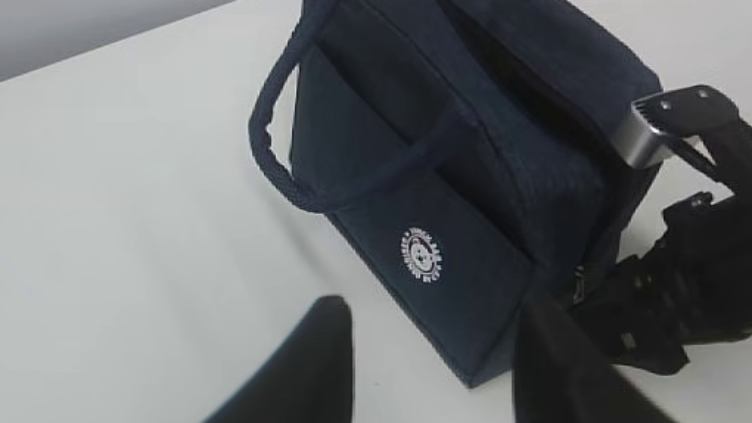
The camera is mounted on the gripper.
Q: Along the gripper's pointing axis, does a displacement of 300 mm bring the fingertips beyond the plane level with the large dark lunch bag at (465, 98)? Yes or no?
A: yes
Q: Are my jaws positioned on the left of the large dark lunch bag at (465, 98)? Yes or no?
A: yes
Q: Hey, is the round white logo more than 100 mm away from the gripper's fingertips if you measure in a straight line? Yes or no?
A: yes
